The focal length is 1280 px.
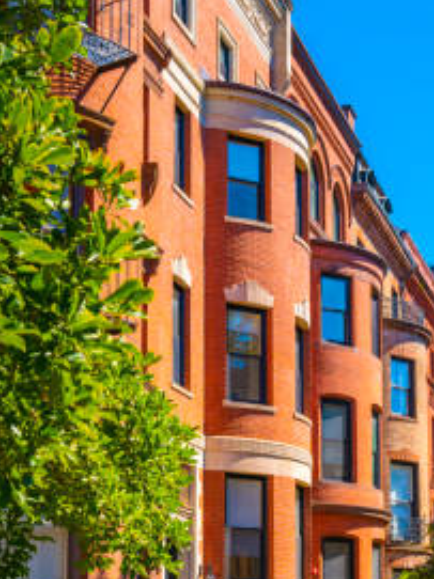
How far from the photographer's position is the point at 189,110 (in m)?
24.2

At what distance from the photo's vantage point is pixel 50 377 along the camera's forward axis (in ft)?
15.8

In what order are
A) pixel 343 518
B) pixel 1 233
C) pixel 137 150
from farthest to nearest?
pixel 343 518
pixel 137 150
pixel 1 233

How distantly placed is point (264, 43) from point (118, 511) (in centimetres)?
2248

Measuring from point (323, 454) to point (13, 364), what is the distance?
87.8ft

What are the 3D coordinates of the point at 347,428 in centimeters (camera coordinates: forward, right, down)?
(3153, 325, 346)

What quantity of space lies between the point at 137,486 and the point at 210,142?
17164 mm

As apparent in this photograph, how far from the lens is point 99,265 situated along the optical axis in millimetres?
5199

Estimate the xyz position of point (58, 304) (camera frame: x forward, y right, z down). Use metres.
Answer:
(4.81, -0.59, 0.06)

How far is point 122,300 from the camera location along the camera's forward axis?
17.1 feet

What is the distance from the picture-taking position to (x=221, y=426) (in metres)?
24.2

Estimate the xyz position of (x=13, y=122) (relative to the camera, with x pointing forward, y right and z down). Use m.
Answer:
(4.69, -0.74, -0.60)

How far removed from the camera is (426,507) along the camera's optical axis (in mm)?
39713

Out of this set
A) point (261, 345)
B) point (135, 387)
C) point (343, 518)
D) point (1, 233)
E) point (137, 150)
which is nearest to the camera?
point (1, 233)

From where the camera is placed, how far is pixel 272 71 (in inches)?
1182

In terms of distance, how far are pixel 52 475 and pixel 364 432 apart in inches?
956

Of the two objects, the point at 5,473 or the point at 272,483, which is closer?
the point at 5,473

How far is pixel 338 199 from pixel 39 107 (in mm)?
30666

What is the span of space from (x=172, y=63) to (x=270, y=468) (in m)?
7.85

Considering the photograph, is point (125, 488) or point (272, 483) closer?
point (125, 488)

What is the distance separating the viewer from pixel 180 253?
2317cm

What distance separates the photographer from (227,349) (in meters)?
24.8

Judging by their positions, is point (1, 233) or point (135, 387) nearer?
point (1, 233)
